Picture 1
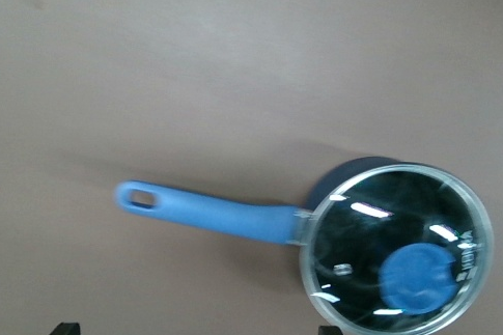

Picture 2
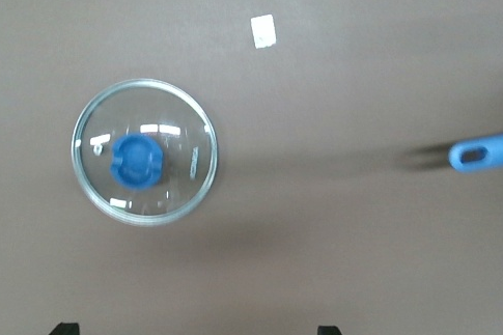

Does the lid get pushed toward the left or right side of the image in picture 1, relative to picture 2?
Right.
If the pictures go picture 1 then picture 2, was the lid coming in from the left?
No.
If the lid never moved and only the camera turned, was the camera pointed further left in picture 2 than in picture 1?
No.
